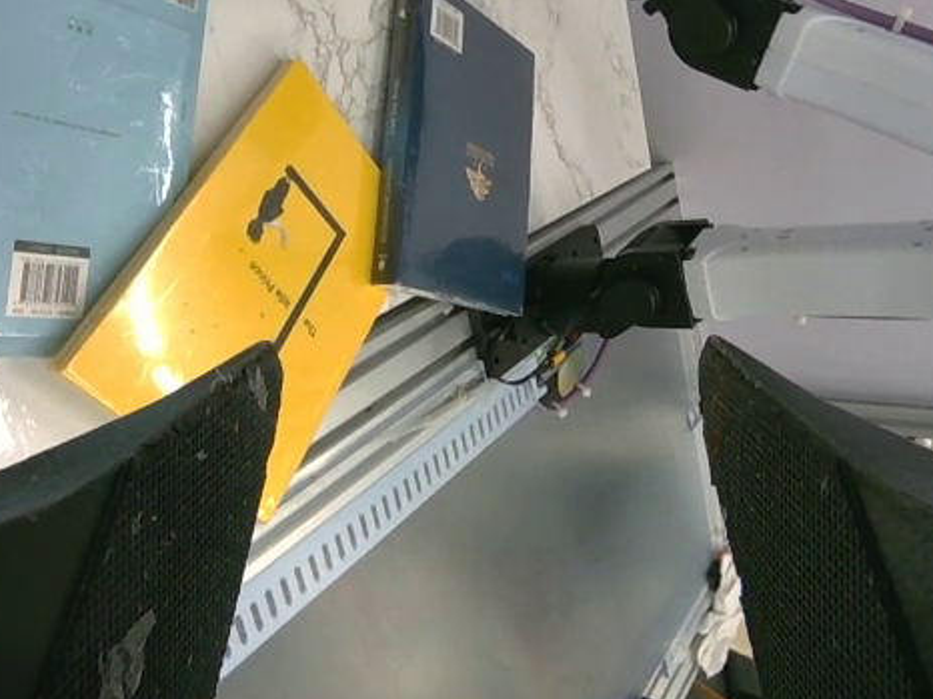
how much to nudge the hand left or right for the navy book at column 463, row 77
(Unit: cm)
1.9 to the left
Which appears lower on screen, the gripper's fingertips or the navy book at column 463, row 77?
the gripper's fingertips
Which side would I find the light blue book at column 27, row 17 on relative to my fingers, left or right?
left
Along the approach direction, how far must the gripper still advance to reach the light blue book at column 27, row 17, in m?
0.210
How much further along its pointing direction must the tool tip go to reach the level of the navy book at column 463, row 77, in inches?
14.5
